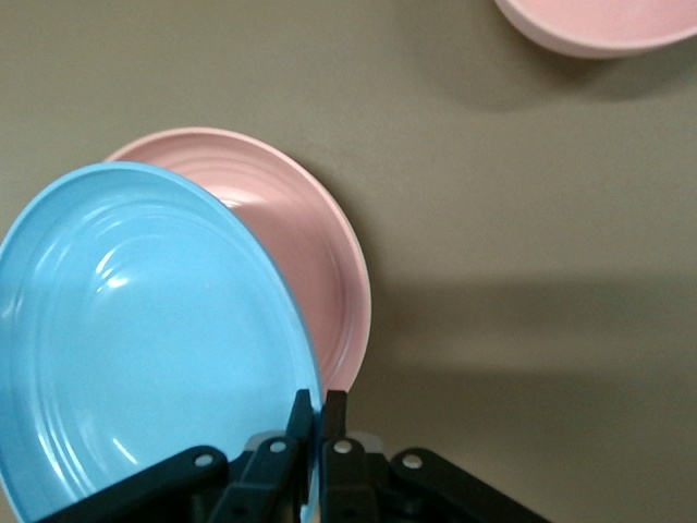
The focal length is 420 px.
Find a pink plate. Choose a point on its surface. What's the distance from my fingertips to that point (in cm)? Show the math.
Where the fingertips would meet: pixel (323, 416), depth ~ 16.4 cm
Pink plate: pixel (291, 213), depth ~ 25.2 cm
Ahead = object depth - fingertip depth = 25.2 - 16.4 = 8.8 cm
Right of the fingertips ~ -2.5 cm
Down from the fingertips ~ -9.0 cm
Straight-line distance = sqrt(ahead**2 + right**2 + down**2) = sqrt(8.8**2 + (-2.5)**2 + (-9.0)**2) = 12.8 cm
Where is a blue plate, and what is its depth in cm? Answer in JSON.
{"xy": [154, 337], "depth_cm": 19.4}
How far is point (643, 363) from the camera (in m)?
0.24
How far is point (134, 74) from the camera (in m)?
0.28
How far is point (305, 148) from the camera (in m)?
0.26
